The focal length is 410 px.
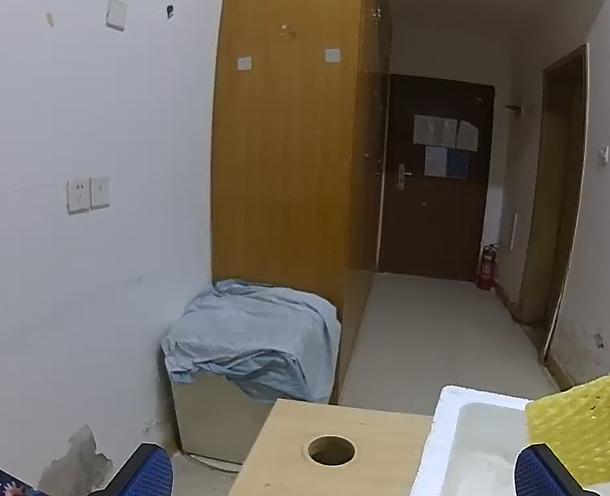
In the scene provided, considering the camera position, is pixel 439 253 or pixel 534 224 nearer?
pixel 534 224

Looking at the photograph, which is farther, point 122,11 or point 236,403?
point 236,403

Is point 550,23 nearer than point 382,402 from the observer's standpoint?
No

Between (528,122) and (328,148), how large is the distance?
7.676 ft

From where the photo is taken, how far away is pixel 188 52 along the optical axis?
1.393 metres

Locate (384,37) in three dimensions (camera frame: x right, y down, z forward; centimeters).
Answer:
(54.8, -162.0, 277.5)

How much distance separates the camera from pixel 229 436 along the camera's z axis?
1.331 metres

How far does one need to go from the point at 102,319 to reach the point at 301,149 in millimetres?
974

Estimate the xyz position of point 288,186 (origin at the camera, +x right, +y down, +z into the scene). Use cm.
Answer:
(-6.7, -25.0, 165.2)

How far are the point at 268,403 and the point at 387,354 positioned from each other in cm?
125.9

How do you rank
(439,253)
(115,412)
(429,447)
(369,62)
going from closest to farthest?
(429,447) < (115,412) < (369,62) < (439,253)

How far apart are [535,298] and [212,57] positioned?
2.699m

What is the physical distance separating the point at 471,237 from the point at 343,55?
2911 mm

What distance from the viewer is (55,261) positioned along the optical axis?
880mm

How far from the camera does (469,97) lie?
3659 millimetres

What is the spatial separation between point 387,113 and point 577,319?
8.950ft

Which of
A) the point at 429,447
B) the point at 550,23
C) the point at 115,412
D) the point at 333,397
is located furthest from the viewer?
the point at 550,23

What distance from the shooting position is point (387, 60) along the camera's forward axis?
3516 mm

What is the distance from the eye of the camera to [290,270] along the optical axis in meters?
1.718

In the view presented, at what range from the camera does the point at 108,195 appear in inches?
42.35

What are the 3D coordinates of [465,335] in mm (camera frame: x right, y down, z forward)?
(1124, 589, 2665)

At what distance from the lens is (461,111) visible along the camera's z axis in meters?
3.705

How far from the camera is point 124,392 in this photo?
115.0 cm
